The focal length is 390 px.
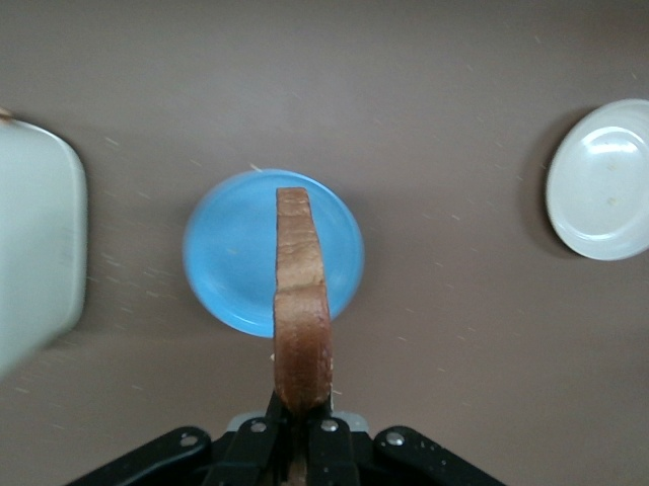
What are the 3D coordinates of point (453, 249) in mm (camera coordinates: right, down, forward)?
(163, 3, 508)

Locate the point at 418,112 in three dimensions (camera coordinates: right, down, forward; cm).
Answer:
(10.6, -15.8, 46.0)

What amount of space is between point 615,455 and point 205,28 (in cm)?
85.1

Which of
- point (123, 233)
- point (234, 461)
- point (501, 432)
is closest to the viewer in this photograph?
point (234, 461)

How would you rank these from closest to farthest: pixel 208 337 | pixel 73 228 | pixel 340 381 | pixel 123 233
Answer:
pixel 73 228 < pixel 123 233 < pixel 208 337 < pixel 340 381

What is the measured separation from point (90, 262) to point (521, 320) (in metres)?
0.561

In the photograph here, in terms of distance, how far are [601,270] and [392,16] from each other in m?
0.440

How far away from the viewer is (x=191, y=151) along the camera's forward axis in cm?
43.6

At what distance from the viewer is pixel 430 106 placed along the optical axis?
46.0cm

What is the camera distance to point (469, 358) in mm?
552

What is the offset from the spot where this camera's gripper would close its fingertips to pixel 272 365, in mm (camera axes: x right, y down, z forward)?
(-62, 92, 349)

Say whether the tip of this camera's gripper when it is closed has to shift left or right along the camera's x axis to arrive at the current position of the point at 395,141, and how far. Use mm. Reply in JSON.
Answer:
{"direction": "right", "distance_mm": 91}

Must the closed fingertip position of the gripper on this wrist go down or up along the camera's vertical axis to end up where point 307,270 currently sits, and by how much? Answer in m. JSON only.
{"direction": "up", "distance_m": 0.054}

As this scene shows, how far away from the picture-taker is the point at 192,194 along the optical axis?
44.7cm

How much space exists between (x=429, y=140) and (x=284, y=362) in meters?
0.406

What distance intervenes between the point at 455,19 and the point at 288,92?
0.207 m

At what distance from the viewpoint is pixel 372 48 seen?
1.429 ft

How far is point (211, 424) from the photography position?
52.3cm

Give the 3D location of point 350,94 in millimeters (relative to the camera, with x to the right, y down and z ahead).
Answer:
(25, -173, 444)

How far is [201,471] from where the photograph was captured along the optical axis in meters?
0.106

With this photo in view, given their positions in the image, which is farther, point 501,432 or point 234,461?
point 501,432

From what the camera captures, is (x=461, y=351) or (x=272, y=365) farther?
(x=461, y=351)

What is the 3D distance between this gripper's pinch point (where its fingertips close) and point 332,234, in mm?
314

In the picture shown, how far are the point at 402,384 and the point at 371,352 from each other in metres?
0.069

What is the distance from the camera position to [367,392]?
1.781ft

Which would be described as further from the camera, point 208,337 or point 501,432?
point 501,432

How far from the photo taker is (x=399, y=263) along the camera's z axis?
1.649ft
